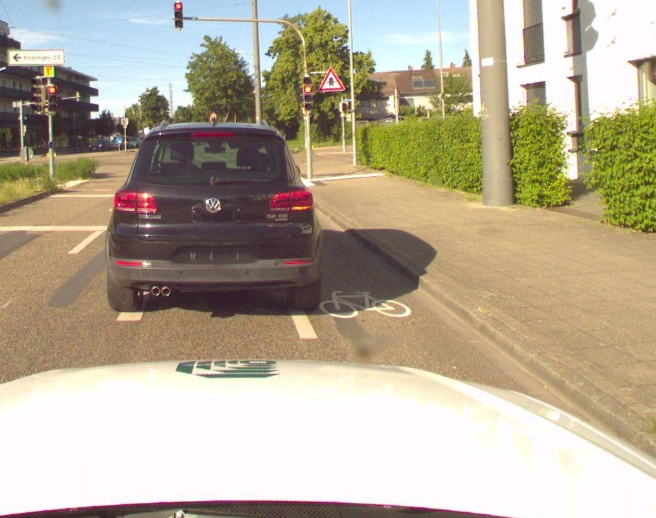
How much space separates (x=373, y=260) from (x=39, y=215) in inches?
270

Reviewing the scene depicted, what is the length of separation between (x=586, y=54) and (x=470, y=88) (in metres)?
48.8

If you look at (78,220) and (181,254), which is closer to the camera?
(181,254)

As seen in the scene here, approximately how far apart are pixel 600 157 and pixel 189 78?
2470 inches

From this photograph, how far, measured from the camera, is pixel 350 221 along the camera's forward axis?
33.4 ft

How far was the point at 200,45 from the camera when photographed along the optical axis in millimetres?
65325

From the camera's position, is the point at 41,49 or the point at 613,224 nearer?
the point at 613,224

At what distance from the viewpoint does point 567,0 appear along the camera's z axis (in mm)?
15571

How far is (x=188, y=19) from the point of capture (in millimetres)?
18162

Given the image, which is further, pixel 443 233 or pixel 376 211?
pixel 376 211

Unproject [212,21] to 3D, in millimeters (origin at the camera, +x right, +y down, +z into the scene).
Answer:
(-3731, -7413, 18297)

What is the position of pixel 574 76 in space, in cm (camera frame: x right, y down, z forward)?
(596, -453, 1594)

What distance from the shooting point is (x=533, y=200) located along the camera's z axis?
11467mm

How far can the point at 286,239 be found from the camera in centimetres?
496

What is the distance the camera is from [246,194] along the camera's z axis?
15.6 feet

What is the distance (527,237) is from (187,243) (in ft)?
15.9

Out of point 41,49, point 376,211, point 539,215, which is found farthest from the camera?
point 41,49

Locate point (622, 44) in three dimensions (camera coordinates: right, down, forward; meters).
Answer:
(6.16, -4.60, 13.84)

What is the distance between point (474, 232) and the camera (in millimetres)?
8798

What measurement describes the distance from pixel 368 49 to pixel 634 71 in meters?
38.6

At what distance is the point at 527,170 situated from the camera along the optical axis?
37.1ft

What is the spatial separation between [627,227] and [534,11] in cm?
1077

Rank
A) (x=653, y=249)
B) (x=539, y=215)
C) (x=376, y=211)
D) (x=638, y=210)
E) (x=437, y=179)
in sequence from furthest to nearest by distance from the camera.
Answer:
(x=437, y=179) → (x=376, y=211) → (x=539, y=215) → (x=638, y=210) → (x=653, y=249)
